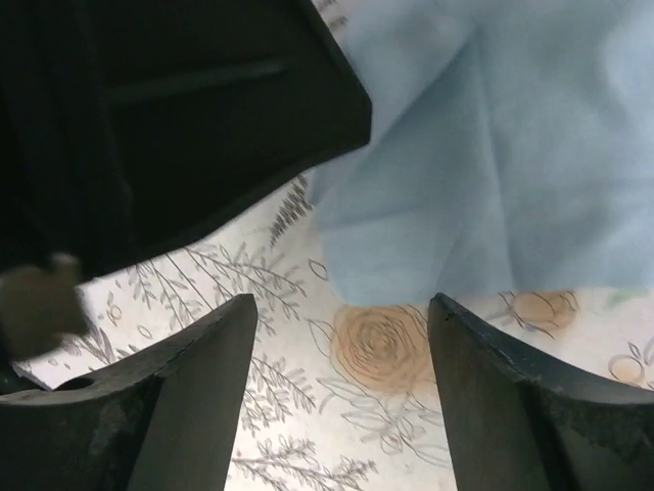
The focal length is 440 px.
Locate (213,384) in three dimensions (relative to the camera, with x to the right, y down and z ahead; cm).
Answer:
(-2.7, 3.3, 10.4)

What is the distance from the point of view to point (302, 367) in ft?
0.572

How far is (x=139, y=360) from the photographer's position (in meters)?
0.090

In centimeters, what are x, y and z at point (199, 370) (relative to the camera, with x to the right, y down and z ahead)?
(-2.7, 2.7, 9.6)

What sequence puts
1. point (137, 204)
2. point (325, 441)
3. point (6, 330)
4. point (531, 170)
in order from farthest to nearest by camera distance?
point (325, 441), point (531, 170), point (137, 204), point (6, 330)

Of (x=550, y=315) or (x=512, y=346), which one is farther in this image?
(x=550, y=315)

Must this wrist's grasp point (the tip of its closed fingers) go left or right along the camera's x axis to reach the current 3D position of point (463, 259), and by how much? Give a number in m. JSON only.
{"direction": "right", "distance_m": 0.041}

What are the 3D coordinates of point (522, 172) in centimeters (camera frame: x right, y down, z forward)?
(6.0, -2.2, 13.3)

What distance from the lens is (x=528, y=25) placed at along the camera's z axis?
124 mm

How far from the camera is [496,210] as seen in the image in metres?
0.138

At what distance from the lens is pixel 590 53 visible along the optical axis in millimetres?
120

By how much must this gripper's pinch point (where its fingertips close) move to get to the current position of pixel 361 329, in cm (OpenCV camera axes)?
(0.8, 1.1, 1.3)

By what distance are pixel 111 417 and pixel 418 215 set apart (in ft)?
0.359

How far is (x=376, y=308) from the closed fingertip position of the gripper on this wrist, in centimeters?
1.7

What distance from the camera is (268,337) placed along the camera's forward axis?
17.6cm

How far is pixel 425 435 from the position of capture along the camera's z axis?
0.163m

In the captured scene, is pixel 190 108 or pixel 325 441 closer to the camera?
pixel 190 108

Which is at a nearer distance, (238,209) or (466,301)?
(238,209)

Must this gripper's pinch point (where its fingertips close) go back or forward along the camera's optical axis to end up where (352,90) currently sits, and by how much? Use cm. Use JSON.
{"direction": "back", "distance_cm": 4.2}

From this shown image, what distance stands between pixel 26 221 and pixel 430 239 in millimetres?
118

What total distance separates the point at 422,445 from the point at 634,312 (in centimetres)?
8.7

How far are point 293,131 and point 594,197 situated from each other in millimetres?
92

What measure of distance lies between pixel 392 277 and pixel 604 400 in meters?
0.097

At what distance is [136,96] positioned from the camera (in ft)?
0.223

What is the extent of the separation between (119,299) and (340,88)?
0.481ft

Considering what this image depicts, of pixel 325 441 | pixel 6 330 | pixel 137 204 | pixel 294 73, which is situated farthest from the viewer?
pixel 325 441

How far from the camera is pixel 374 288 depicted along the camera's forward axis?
0.515ft
